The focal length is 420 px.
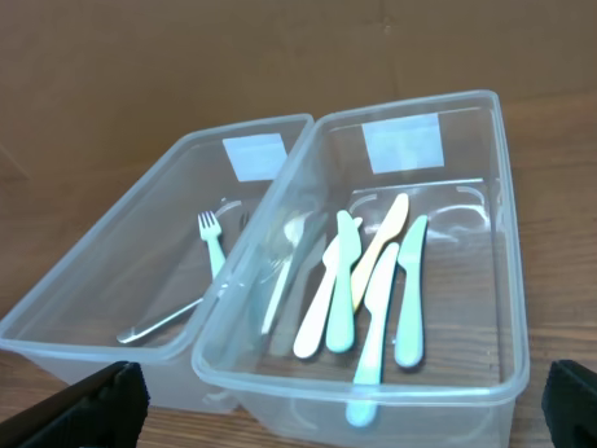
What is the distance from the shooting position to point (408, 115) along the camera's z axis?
42.6 centimetres

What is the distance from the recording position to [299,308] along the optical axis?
1.262 ft

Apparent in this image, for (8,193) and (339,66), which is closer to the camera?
(339,66)

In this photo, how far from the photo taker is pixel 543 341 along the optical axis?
0.282 metres

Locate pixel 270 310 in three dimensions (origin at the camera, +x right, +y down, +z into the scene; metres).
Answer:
(-0.024, 0.077, 0.381)

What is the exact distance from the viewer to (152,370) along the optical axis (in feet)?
0.926

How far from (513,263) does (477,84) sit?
41.1 centimetres

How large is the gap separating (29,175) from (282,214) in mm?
829

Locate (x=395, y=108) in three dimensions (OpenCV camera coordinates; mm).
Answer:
(101, -120, 427)

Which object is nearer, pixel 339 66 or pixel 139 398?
pixel 139 398

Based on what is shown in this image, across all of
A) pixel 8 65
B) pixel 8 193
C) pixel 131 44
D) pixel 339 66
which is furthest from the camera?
pixel 8 193

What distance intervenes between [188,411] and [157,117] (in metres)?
0.552

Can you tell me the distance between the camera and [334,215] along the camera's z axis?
1.549 ft

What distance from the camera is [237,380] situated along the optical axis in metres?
0.226

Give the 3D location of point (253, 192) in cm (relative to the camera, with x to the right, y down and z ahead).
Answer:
(-5.9, -4.2, 57.0)

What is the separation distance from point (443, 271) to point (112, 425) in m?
0.321

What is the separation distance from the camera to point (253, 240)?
327mm

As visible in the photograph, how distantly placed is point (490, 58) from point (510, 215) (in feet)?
1.193

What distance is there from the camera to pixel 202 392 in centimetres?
31.3

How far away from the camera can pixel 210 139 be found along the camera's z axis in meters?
0.537

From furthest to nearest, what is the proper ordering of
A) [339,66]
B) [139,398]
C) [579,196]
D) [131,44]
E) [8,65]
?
[8,65] → [131,44] → [339,66] → [579,196] → [139,398]

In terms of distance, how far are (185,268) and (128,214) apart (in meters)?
0.089

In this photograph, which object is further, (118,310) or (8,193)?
(8,193)
